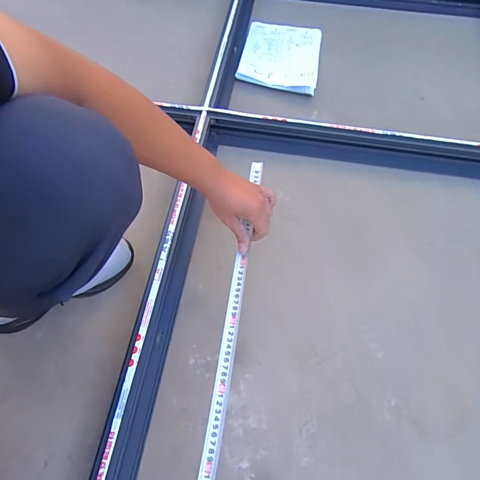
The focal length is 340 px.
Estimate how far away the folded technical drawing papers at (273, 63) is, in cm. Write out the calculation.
Endpoints: (242, 50), (318, 64)
Real span ≈ 21.5 cm
Apparent span = √((318 − 242)² + (64 − 50)²) = 77 px
Distance = focal length × real span ÷ apparent span = 340 × 21.5 ÷ 77 = 94.9 cm
